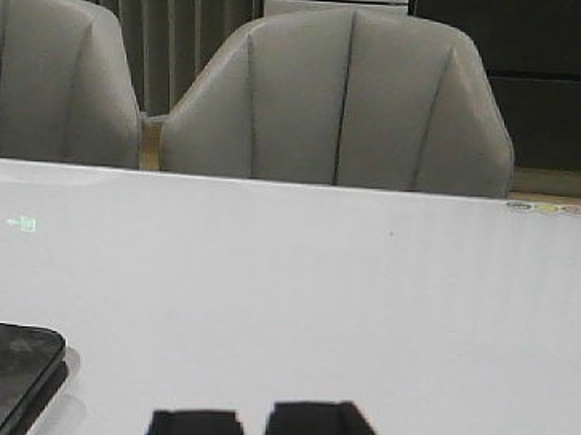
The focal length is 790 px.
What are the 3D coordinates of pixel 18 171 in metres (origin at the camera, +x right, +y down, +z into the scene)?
(-0.306, -0.051, 0.871)

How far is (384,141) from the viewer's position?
1.141 metres

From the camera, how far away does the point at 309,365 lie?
1.704ft

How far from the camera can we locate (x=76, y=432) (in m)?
0.431

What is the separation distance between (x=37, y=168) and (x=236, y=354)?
0.465m

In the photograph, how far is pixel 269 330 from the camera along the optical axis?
561 millimetres

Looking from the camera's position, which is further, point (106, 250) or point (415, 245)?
point (415, 245)

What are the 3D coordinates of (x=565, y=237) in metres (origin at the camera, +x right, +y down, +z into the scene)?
(0.260, 0.020, 0.772)

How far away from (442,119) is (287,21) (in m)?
0.276

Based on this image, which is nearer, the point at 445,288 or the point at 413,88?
the point at 445,288

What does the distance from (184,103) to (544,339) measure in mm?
675

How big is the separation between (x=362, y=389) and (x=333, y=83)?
2.420 ft

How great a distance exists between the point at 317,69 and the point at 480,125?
0.853 ft

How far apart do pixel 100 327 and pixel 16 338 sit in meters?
0.102

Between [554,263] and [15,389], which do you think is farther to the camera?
[554,263]

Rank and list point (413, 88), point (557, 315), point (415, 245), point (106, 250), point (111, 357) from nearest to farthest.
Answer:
point (111, 357)
point (557, 315)
point (106, 250)
point (415, 245)
point (413, 88)

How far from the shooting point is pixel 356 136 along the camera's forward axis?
3.805 feet

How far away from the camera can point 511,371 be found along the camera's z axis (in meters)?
0.531

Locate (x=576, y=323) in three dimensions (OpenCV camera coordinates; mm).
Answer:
(212, 80, 604)

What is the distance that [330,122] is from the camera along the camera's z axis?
1172 millimetres

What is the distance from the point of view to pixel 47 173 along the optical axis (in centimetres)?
87.1

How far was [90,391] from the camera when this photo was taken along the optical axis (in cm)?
47.1

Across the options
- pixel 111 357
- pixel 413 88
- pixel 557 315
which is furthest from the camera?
pixel 413 88
